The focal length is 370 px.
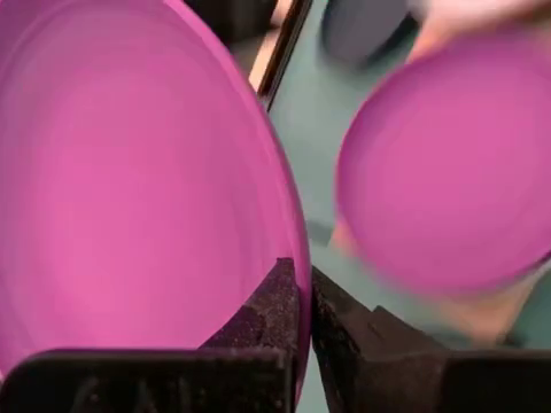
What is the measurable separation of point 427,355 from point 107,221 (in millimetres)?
155

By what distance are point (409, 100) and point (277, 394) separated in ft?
1.095

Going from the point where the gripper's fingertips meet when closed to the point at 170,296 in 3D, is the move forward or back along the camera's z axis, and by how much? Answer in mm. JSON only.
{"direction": "forward", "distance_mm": 41}

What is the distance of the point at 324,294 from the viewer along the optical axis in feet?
0.276

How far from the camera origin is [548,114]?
0.250 meters

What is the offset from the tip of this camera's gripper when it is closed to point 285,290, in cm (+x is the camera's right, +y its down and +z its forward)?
(-0.3, 0.0, -2.7)

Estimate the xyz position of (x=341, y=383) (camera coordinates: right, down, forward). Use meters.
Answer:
(0.012, 0.033, 0.069)

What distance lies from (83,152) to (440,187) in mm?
254

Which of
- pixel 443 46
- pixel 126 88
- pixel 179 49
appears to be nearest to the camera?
pixel 179 49

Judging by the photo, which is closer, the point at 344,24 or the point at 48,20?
the point at 48,20

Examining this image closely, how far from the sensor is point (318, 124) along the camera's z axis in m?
0.560

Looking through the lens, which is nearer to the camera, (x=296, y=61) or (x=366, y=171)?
(x=366, y=171)

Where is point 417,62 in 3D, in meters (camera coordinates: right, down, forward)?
(0.120, -0.123, 0.321)

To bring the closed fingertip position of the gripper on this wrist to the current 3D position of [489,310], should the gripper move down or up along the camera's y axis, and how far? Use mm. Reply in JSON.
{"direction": "down", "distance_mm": 56}

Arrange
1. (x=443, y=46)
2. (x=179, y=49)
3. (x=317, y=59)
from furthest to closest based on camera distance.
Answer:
(x=317, y=59), (x=443, y=46), (x=179, y=49)

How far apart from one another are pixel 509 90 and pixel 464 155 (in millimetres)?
53

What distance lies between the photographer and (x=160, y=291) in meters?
0.153

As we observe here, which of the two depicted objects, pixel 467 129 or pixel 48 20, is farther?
pixel 467 129

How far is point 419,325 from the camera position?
0.362 m

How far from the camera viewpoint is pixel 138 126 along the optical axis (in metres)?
0.148

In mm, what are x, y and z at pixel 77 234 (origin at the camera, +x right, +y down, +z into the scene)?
(-96, 14, 174)

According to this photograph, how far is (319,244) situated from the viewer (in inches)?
19.74

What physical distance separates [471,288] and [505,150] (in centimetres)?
10.0

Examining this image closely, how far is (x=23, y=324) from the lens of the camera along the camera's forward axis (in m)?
0.189

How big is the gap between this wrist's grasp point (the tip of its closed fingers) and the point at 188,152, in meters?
0.061

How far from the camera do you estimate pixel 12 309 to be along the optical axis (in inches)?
7.53

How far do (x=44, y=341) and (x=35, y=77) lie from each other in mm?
130
